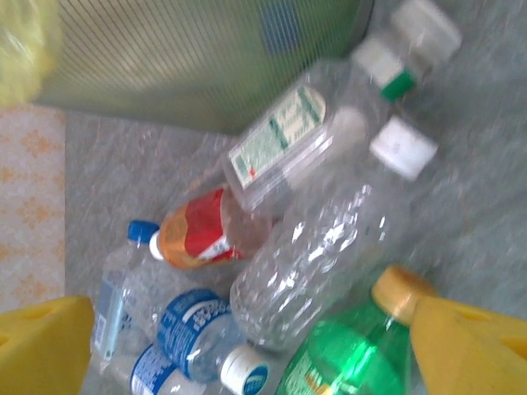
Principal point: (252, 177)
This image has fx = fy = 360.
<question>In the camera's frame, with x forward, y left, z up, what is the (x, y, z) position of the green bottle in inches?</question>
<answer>[7.4, -2.1, -3.7]</answer>
